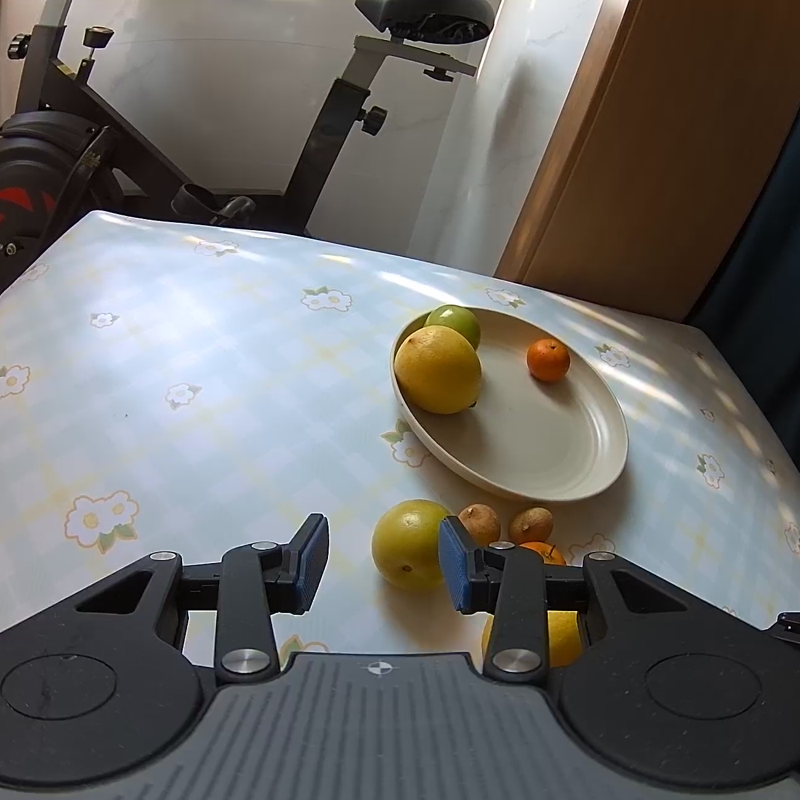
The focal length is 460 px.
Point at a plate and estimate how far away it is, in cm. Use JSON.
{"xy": [531, 440], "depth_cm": 33.4}
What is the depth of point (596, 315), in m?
0.517
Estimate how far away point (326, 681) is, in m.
0.057
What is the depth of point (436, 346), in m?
0.293
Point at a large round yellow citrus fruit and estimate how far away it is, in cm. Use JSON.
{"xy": [436, 365], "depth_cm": 29.3}
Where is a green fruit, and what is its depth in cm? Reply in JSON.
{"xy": [463, 315], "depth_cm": 34.4}
